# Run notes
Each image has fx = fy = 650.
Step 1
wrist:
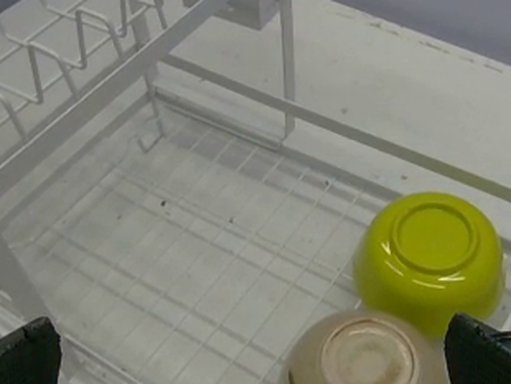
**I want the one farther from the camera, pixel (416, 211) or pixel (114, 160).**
pixel (114, 160)

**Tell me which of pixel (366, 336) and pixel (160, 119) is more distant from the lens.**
pixel (160, 119)

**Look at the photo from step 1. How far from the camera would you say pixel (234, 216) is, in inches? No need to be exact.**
24

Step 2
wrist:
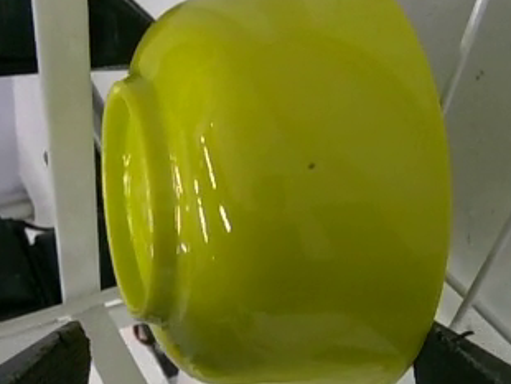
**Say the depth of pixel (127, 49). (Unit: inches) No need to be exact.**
7

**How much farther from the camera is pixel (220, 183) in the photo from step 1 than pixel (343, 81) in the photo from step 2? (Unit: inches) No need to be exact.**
20

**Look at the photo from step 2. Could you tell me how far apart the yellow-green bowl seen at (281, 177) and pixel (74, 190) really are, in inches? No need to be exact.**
4

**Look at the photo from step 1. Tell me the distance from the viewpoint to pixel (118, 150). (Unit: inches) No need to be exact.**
26

